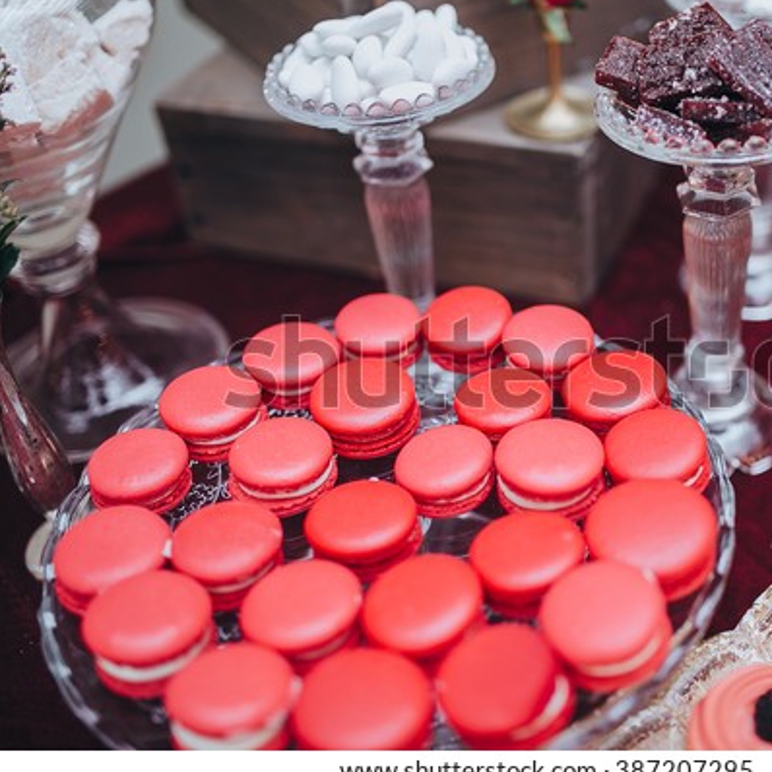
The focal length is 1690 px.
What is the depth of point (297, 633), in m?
0.629
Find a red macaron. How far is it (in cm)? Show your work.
Pixel: (363, 705)
Opposite edges: (293, 710), (433, 699)
Size in the image = sqrt((433 - 293)^2 + (710 - 699)^2) = 140 px
Physical size ≈ 5.0 cm
Distance = focal length * physical size / size in the image = 1690 * 5.0 / 140 = 60.4 cm
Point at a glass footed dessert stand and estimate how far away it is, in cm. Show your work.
Pixel: (724, 276)
Opposite edges: (708, 148), (743, 470)
Size in the image = sqrt((743 - 708)^2 + (470 - 148)^2) = 324 px
Physical size ≈ 14.4 cm
Distance = focal length * physical size / size in the image = 1690 * 14.4 / 324 = 75.1 cm
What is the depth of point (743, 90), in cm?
67.4
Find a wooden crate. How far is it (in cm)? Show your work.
Pixel: (472, 189)
Opposite edges: (169, 150), (627, 227)
Size in the image = sqrt((627 - 169)^2 + (227 - 150)^2) = 464 px
Physical size ≈ 24.5 cm
Distance = focal length * physical size / size in the image = 1690 * 24.5 / 464 = 89.2 cm
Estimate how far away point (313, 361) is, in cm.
73.0
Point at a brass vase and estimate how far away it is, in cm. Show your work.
Pixel: (551, 103)
Opposite edges: (542, 22), (553, 140)
Size in the image = sqrt((553 - 542)^2 + (140 - 22)^2) = 119 px
Physical size ≈ 6.0 cm
Distance = focal length * physical size / size in the image = 1690 * 6.0 / 119 = 85.2 cm
